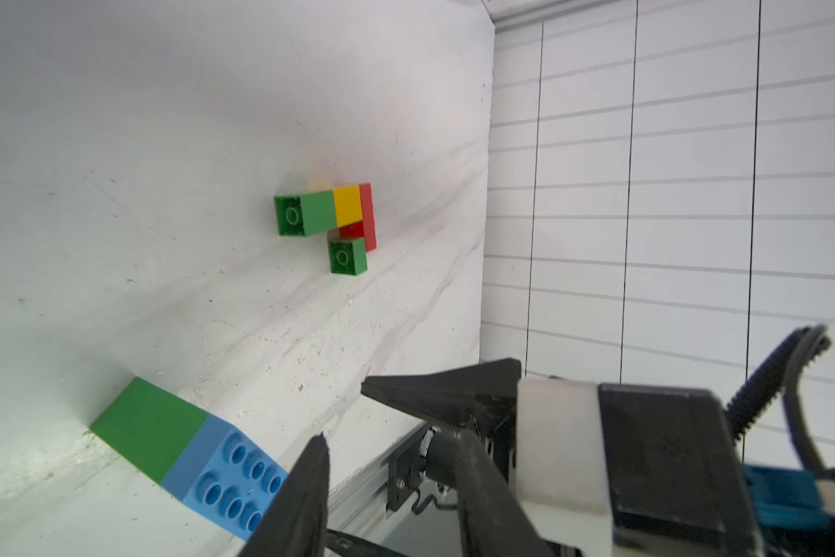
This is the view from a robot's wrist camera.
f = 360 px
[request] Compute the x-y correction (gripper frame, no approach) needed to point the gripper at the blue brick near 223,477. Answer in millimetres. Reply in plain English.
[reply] It's 69 mm left and 72 mm down in the gripper's frame.
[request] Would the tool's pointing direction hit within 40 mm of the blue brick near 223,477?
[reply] No
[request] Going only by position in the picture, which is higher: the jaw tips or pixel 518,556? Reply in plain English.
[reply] In the picture, the jaw tips appear higher than pixel 518,556.
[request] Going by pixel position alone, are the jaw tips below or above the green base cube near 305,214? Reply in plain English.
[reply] The jaw tips appear below the green base cube near 305,214 in the image.
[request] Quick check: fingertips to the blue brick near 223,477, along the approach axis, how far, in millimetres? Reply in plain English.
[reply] 37 mm forward.
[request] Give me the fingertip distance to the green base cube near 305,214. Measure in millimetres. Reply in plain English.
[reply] That's about 211 mm.
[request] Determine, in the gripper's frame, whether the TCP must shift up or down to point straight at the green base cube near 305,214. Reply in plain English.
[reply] Go down.
